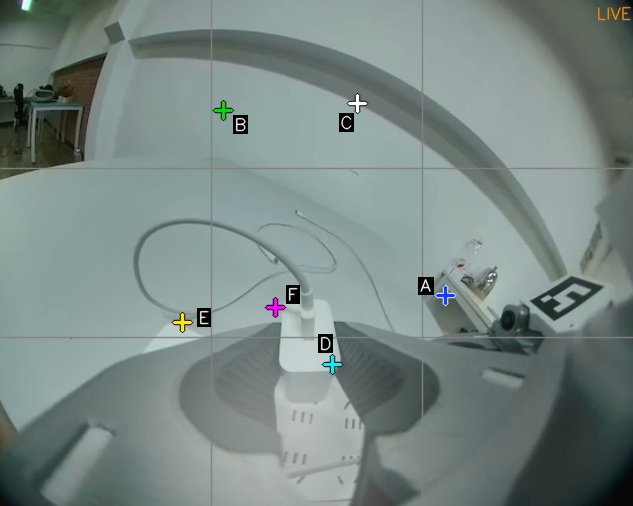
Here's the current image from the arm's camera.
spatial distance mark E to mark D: 6 inches.
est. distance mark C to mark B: 33 inches.
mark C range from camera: 29 inches.
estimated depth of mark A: 42 inches.
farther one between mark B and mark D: Mark B.
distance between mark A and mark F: 52 inches.
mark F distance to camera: 9 inches.
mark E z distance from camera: 5 inches.
